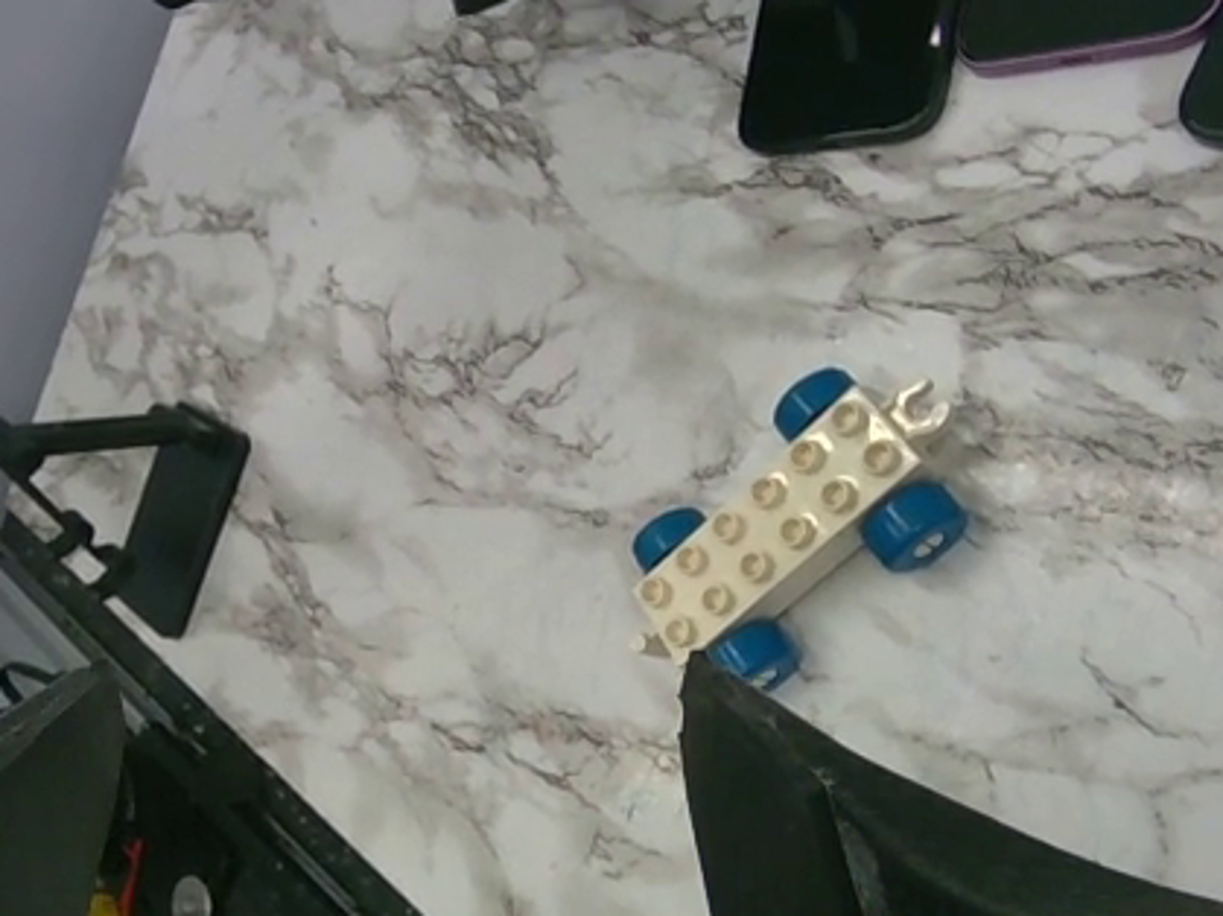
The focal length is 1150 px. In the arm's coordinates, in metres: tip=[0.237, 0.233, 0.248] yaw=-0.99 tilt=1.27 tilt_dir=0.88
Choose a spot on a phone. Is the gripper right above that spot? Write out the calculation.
Phone: at (856, 24)
Going straight down, the gripper lands at: (1003, 776)
Error right in the picture ≈ -0.007 m
Error up in the picture ≈ 0.240 m
Picture right, in the arm's axes = (cos(yaw), sin(yaw)) = (cos(-0.99), sin(-0.99)) = (0.549, -0.836)
Picture up, in the arm's axes = (-sin(yaw), cos(yaw)) = (0.836, 0.549)
Move = error right × picture right + error up × picture up = -0.007 × (0.549, -0.836) + 0.240 × (0.836, 0.549) = (0.197, 0.138) m
Target = tip + move = (0.237, 0.233) + (0.197, 0.138) = (0.434, 0.371) m
Distance to move = √(0.197² + 0.138²) = 0.241 m
Lined up (within 0.02 m)? 0.241 ≥ 0.02, so no
